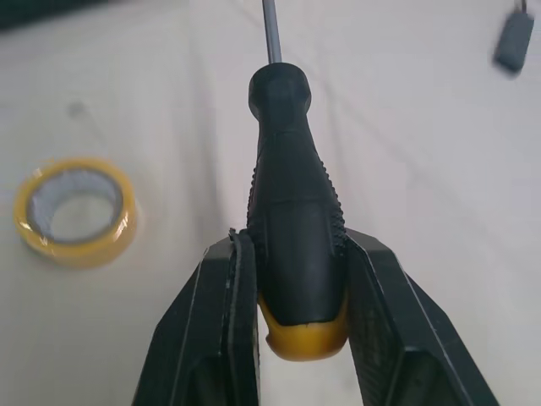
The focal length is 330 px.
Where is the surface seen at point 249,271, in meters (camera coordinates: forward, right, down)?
(0.072, -0.005, 0.015)

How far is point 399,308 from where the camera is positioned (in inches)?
2.41

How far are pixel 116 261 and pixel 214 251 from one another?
97 mm

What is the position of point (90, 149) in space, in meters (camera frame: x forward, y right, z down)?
(0.174, -0.095, -0.029)

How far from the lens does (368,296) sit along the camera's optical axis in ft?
0.221

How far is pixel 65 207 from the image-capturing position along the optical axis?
150mm

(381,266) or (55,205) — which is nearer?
(381,266)

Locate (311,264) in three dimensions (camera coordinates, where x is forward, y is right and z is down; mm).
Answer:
(77, 9, 14)

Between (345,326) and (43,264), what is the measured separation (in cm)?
13.6

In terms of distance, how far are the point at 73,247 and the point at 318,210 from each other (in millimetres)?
109

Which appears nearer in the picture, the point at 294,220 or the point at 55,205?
the point at 294,220

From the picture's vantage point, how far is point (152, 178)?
0.176 meters

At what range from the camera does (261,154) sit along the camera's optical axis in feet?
0.304

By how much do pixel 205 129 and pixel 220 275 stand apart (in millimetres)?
145

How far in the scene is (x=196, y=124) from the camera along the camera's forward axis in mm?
198

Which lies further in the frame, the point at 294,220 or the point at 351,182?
the point at 351,182

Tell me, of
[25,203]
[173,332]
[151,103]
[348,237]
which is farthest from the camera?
[151,103]

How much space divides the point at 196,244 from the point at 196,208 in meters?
0.020

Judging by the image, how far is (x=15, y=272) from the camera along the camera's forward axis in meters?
0.141

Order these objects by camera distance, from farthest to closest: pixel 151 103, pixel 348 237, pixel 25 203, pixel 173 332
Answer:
1. pixel 151 103
2. pixel 25 203
3. pixel 348 237
4. pixel 173 332

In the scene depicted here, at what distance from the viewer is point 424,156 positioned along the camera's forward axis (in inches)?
9.38

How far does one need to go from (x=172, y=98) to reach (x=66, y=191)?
0.085 meters

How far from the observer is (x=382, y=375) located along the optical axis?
0.205 ft
